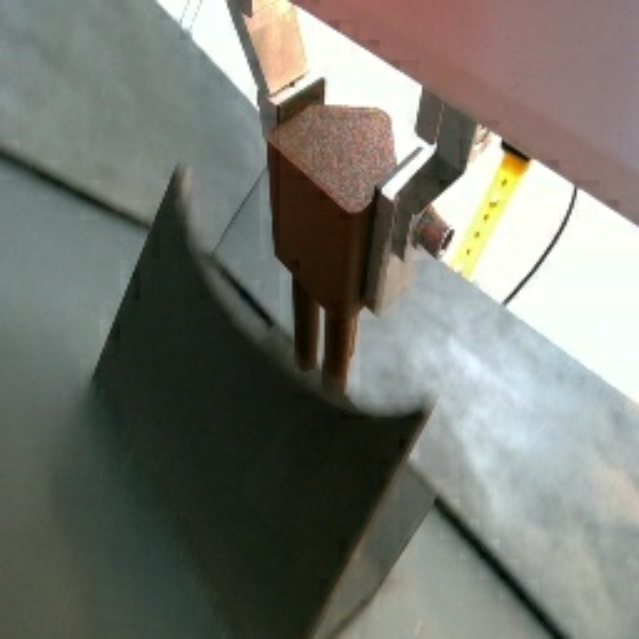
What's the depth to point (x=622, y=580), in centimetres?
27.0 centimetres.
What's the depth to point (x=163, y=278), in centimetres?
15.0 centimetres.
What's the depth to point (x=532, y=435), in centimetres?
33.1 centimetres.
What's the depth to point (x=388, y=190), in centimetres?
10.5 centimetres.
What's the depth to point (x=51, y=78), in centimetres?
31.7 centimetres.
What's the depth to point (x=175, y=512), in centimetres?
13.2 centimetres.
